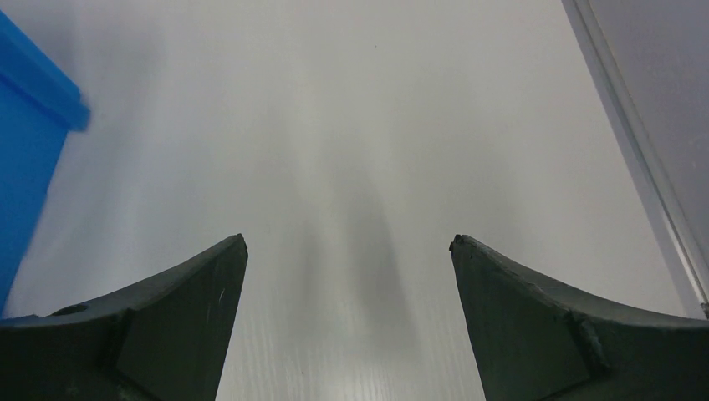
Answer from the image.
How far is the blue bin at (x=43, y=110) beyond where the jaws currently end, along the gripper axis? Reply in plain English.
Estimated 3.9 inches.
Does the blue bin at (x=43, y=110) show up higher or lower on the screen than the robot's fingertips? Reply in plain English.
In the picture, the blue bin at (x=43, y=110) appears higher than the robot's fingertips.
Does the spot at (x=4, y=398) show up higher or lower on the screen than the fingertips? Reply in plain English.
The spot at (x=4, y=398) is lower in the image.
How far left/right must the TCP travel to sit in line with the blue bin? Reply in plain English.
Approximately 7.3 inches to the left.
